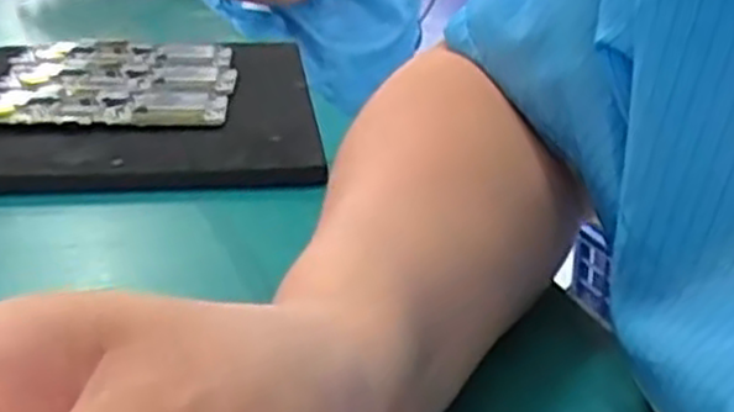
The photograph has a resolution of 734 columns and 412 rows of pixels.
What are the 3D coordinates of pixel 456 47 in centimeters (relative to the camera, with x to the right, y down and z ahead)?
(3.6, -6.3, 37.3)

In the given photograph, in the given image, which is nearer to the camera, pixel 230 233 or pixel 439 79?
pixel 439 79

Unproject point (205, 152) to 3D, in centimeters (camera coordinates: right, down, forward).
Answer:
(-8.6, -2.9, 49.4)

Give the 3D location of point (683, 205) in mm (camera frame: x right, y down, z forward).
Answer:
(89, 0, 261)

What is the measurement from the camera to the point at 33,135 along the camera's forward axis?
20.01 inches

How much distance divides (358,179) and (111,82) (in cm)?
35.2

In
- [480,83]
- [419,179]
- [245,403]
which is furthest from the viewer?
[480,83]

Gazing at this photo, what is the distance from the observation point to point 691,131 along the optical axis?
25.5 centimetres

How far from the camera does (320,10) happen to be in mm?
1148

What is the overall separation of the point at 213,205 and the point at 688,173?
0.857 feet

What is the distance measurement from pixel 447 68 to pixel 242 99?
0.846ft

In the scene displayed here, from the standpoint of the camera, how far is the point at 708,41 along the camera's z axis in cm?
24.2

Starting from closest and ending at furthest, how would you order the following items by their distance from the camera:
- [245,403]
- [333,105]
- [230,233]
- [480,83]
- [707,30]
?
[245,403], [707,30], [480,83], [230,233], [333,105]

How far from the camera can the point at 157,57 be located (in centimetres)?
66.9

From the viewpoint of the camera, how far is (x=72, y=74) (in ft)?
2.035

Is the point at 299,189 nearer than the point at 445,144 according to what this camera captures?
No

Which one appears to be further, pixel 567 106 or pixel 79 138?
pixel 79 138

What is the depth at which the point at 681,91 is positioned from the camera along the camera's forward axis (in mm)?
252

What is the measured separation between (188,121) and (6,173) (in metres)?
0.114

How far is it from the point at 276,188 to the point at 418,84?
5.77 inches

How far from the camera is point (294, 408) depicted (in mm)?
172

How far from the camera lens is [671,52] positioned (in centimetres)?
25.0

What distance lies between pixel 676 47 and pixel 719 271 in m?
0.062
